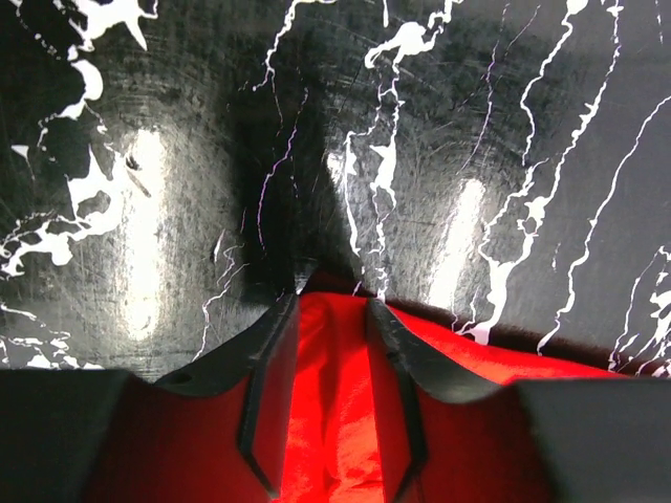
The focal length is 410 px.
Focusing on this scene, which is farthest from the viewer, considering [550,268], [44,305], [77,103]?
[550,268]

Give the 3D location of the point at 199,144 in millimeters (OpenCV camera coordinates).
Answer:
(-42, -34, 125)

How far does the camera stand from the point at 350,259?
15.2 cm

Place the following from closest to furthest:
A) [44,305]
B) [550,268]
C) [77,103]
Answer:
[77,103] < [44,305] < [550,268]

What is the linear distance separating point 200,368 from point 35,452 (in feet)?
0.172

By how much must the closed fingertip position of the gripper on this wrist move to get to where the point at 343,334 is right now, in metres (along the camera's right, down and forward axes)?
(0.004, 0.010, 0.002)

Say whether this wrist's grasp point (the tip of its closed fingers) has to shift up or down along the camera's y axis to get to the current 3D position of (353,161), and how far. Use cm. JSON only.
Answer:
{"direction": "up", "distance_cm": 5.1}

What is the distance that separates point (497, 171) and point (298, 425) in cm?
12.6

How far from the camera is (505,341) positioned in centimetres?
18.4

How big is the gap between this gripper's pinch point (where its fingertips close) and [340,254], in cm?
2.0

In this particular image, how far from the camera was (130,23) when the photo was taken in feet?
0.357

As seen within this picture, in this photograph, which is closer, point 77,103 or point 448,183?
point 77,103

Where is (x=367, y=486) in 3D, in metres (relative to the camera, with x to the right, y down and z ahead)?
(0.014, 0.105, 0.183)

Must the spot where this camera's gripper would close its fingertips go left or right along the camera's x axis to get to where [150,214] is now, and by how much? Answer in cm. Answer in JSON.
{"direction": "left", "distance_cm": 5.8}

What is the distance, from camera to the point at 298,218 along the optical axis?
0.141m

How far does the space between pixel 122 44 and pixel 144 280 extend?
72mm

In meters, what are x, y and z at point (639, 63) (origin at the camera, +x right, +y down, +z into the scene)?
(0.106, -0.068, 0.142)

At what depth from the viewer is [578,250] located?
17.1 cm

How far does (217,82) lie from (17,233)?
3.06 inches

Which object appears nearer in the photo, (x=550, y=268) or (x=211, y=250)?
(x=211, y=250)

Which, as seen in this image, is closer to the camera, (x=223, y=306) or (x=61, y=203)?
(x=61, y=203)

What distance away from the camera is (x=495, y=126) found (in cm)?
14.1

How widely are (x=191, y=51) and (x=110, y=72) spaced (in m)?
0.023

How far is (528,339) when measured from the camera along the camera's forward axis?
0.611 feet

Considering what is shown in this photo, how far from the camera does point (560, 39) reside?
0.438ft

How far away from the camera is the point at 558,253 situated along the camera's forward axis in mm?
170

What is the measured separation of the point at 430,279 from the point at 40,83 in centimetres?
14.0
